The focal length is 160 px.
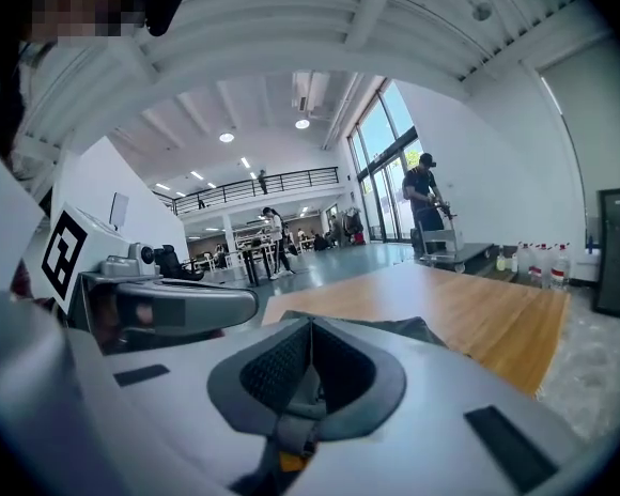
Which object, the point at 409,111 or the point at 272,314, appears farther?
the point at 409,111

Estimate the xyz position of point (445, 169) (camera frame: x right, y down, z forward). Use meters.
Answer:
(2.380, -1.366, 2.150)

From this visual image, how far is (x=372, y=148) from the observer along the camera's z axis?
445.1 cm

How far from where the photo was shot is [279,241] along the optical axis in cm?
318.7

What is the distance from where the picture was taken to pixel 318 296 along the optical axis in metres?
0.85

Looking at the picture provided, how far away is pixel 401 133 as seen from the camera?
311.5cm

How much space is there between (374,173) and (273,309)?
5.28m

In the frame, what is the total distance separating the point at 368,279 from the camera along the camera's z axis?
93.4 cm

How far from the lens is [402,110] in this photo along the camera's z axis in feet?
9.08

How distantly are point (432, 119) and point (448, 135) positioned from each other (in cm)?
47.6

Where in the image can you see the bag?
(396, 328)

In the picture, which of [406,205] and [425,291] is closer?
[425,291]

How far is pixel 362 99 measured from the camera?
11.540 ft

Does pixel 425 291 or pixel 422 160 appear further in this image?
pixel 422 160

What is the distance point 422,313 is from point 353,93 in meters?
5.70

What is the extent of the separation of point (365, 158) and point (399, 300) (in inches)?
220.41

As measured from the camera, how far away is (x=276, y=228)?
124.55 inches

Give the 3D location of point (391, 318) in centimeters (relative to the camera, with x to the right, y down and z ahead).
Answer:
(28.7, 25.0, 51.1)
